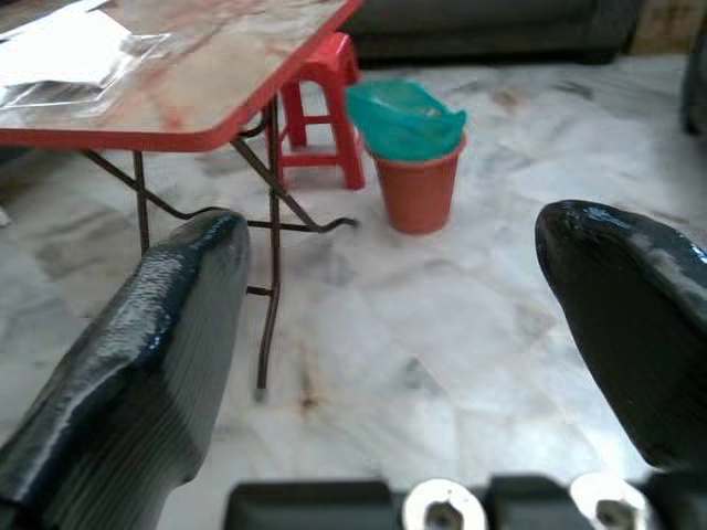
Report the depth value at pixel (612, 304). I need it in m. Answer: About 0.073 m from the camera.
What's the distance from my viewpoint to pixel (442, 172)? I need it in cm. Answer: Approximately 118.6 cm.
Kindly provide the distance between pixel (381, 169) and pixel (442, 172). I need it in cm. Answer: Straight line: 17.0 cm.
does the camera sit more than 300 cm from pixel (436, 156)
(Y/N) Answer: N.
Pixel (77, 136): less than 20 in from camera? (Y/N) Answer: Y.
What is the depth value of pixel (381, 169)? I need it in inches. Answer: About 49.1 in from the camera.
